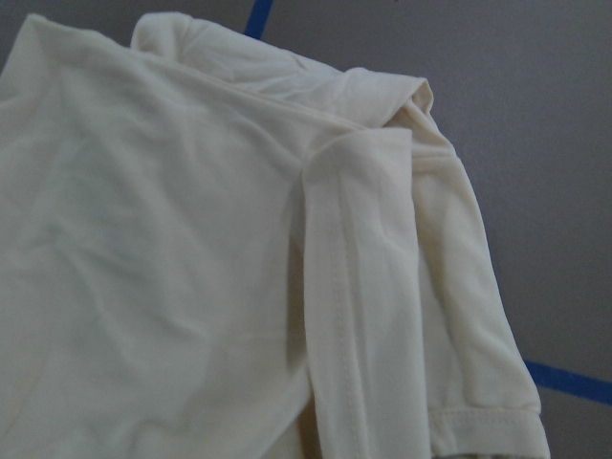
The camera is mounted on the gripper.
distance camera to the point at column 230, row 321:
19 centimetres
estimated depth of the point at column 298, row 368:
19 centimetres
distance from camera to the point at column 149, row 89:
20 centimetres
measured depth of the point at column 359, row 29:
25 centimetres
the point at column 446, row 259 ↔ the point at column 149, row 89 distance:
16 centimetres
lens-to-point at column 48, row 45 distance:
21 centimetres
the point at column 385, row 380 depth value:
18 centimetres
